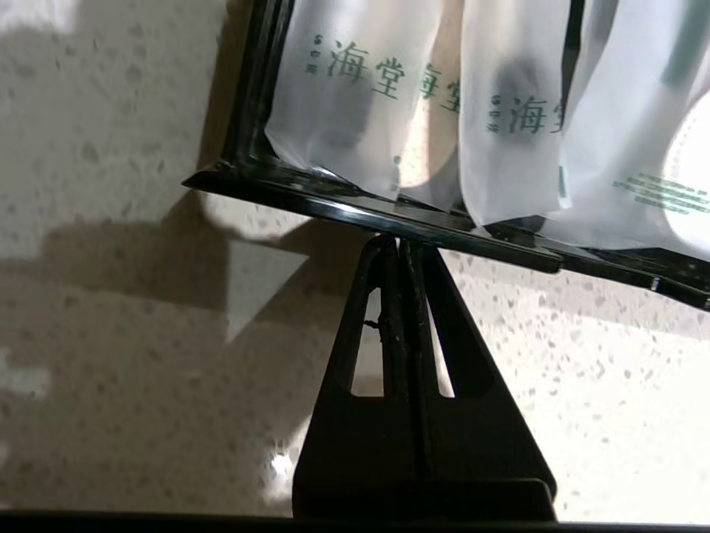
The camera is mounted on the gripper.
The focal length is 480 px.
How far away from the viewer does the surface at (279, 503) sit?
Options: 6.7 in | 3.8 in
6.7 in

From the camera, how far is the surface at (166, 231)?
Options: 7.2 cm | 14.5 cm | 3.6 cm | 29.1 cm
14.5 cm

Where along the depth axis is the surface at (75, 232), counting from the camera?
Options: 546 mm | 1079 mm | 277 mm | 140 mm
140 mm

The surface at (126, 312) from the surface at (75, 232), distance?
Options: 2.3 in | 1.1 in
1.1 in

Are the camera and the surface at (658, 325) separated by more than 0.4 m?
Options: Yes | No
No

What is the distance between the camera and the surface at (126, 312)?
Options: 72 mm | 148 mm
148 mm

